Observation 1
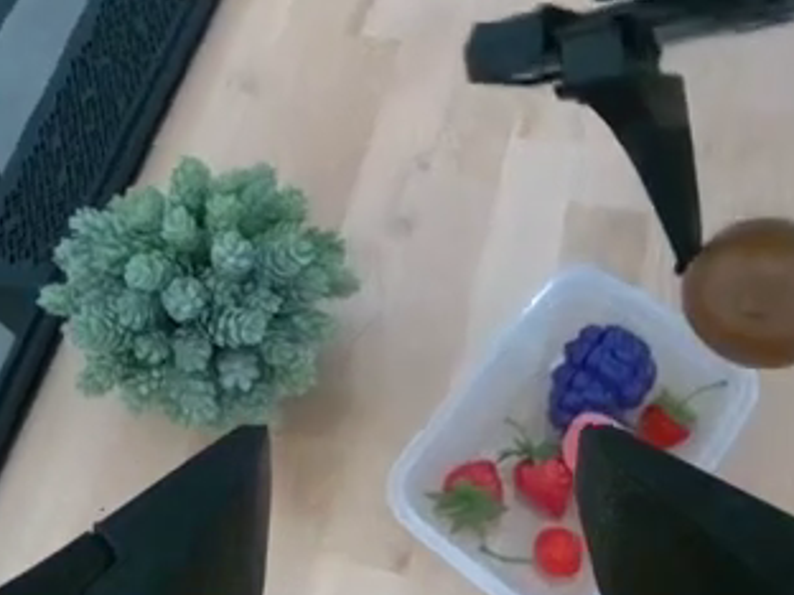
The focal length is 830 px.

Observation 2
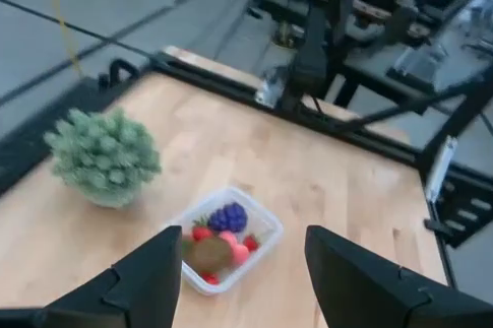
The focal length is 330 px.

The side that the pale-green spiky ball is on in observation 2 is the left.
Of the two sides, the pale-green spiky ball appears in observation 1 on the left.
